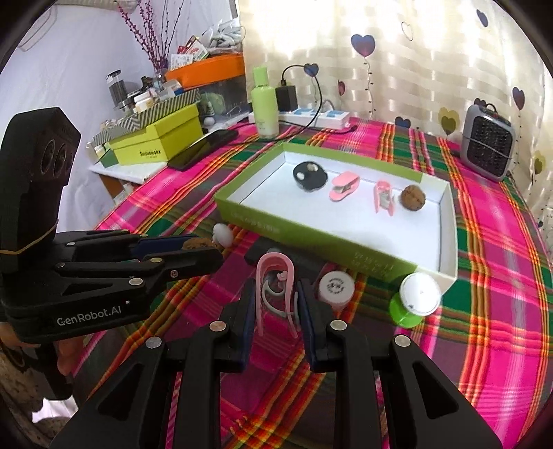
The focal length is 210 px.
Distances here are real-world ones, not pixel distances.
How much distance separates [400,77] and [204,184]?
0.52m

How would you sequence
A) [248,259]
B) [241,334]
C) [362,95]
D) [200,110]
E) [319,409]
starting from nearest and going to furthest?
[241,334] < [319,409] < [248,259] < [362,95] < [200,110]

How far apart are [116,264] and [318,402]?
15.0 centimetres

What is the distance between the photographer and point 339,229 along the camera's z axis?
0.21 meters

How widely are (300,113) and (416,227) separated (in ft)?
1.26

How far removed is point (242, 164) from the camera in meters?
0.34

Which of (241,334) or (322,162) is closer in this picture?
(241,334)

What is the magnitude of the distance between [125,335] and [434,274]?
273mm

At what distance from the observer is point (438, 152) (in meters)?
0.32

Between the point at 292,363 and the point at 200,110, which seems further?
the point at 200,110

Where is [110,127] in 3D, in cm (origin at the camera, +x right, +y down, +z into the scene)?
(-42.8, -27.3, 38.2)

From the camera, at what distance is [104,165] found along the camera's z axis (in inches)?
21.98

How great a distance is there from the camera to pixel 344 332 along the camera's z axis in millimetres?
72

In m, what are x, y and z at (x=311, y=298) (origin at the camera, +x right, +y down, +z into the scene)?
(0.018, 0.032, 0.097)

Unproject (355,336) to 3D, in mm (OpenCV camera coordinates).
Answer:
(30, 39, 69)

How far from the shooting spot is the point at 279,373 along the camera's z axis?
0.415ft

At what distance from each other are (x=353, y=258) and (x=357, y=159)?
150mm

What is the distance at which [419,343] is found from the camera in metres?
0.12

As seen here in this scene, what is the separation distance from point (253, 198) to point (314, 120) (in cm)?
28.5

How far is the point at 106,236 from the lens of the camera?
0.13m

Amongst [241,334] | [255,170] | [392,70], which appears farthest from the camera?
[392,70]

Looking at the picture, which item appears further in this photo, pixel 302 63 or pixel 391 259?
pixel 302 63

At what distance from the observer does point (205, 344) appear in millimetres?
67
